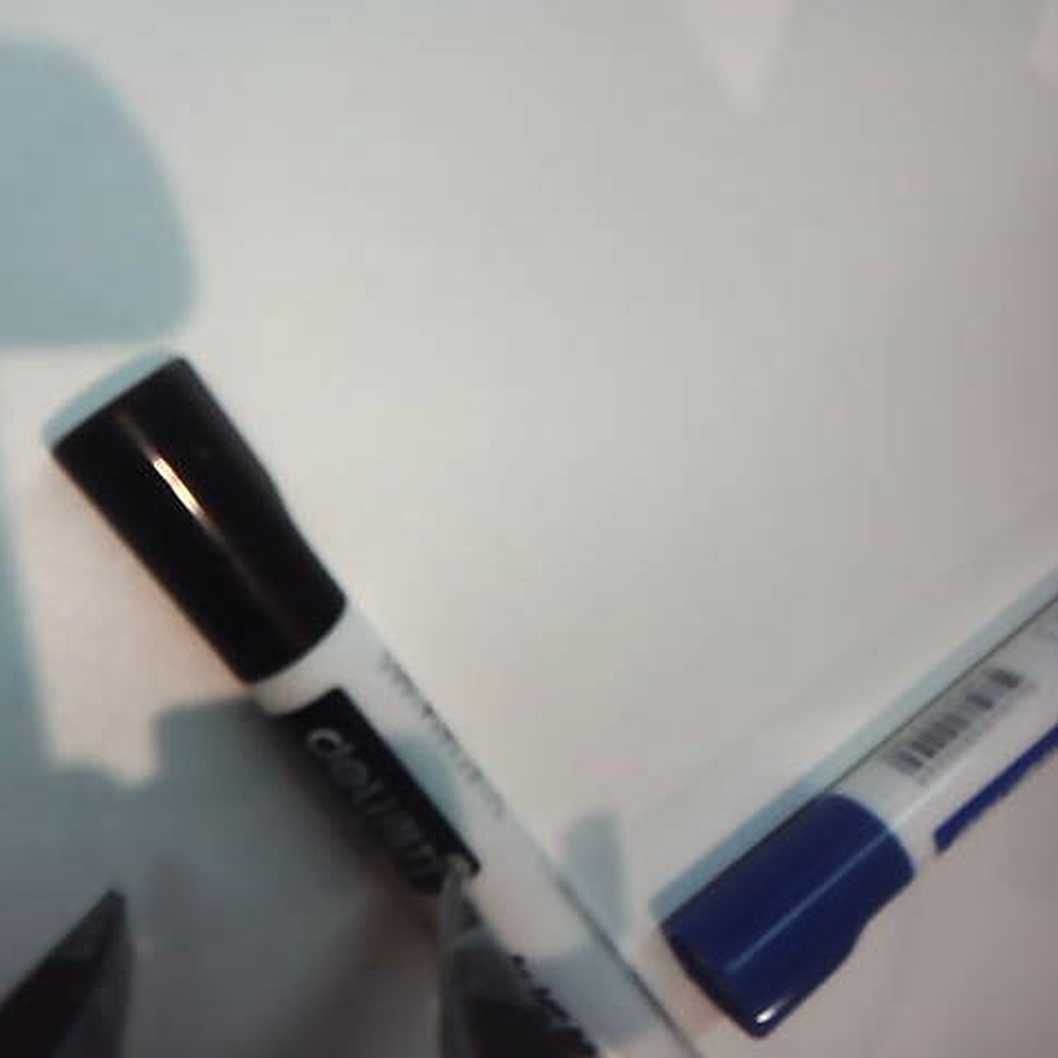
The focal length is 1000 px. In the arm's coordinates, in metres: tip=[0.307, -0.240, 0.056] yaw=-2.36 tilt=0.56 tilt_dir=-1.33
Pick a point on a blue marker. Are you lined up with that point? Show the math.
Blue marker: at (774, 924)
Spot straight below the gripper: (247, 854)
Offset right in the picture ≈ 0.067 m
Offset up in the picture ≈ -0.012 m
Picture right, in the arm's axes = (cos(yaw), sin(yaw)) = (cos(-2.36), sin(-2.36)) = (-0.710, -0.704)
Picture up, in the arm's axes = (-sin(yaw), cos(yaw)) = (0.704, -0.710)
Move = offset right * picture right + offset up * picture up = 0.067 * (-0.710, -0.704) + (-0.012) * (0.704, -0.710) = (-0.056, -0.039) m
Goal = tip + move = (0.307, -0.240) + (-0.056, -0.039) = (0.251, -0.279) m
Length of the move = sqrt((-0.056)^2 + (-0.039)^2) = 0.068 m
Lined up (within 0.02 m)? 0.068 >= 0.02, so no
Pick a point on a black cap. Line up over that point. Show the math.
Black cap: at (162, 461)
Spot straight below the gripper: (247, 854)
Offset right in the picture ≈ -0.012 m
Offset up in the picture ≈ 0.045 m
Picture right, in the arm's axes = (cos(yaw), sin(yaw)) = (cos(-2.36), sin(-2.36)) = (-0.710, -0.704)
Picture up, in the arm's axes = (-sin(yaw), cos(yaw)) = (0.704, -0.710)
Move = offset right * picture right + offset up * picture up = -0.012 * (-0.710, -0.704) + 0.045 * (0.704, -0.710) = (0.040, -0.024) m
Goal = tip + move = (0.307, -0.240) + (0.040, -0.024) = (0.347, -0.264) m
Length of the move = sqrt(0.040^2 + (-0.024)^2) = 0.047 m
Lined up before the move (within 0.02 m)? 0.047 >= 0.02, so no
